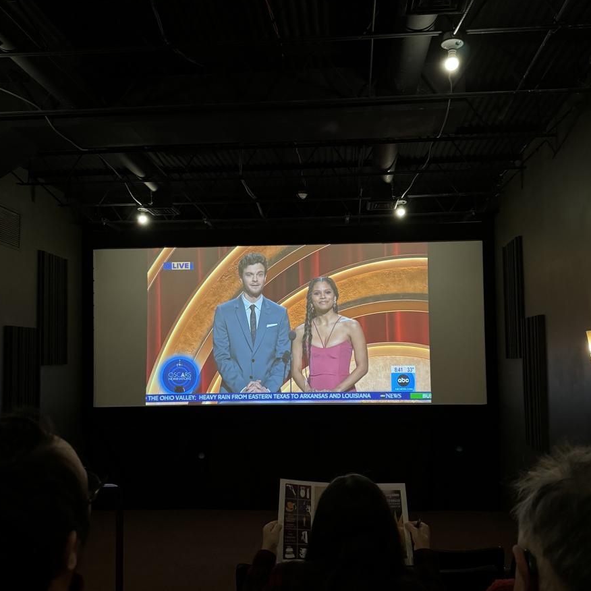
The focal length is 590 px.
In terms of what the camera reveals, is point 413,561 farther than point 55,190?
No

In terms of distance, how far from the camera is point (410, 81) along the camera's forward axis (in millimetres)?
4606

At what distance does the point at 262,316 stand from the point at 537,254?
3484 mm

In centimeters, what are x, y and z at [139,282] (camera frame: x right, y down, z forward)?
(-214, -18, 809)

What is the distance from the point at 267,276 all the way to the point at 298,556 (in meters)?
5.76

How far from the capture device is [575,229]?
5168 millimetres

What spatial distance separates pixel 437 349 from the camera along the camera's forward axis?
772 cm

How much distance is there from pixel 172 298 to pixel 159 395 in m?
1.31

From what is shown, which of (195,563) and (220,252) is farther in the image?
(220,252)

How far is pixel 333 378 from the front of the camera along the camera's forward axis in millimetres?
7641

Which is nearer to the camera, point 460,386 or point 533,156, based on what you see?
point 533,156

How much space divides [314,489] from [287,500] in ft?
0.44

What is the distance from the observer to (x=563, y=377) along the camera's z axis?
217 inches

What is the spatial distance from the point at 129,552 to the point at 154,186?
4.32 metres

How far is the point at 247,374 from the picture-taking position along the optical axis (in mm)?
7736

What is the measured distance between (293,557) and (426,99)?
11.3ft

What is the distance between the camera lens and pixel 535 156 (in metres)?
6.35

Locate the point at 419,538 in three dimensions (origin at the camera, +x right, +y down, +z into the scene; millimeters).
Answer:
(447, 874, 2082)

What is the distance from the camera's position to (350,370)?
767 cm

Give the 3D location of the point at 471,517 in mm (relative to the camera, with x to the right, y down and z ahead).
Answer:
(2225, 2805, 7308)

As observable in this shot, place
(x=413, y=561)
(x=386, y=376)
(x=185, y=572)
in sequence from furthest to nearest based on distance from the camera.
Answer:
(x=386, y=376) → (x=185, y=572) → (x=413, y=561)

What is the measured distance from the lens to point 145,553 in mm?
5898

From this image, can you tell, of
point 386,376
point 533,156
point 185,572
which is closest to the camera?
point 185,572
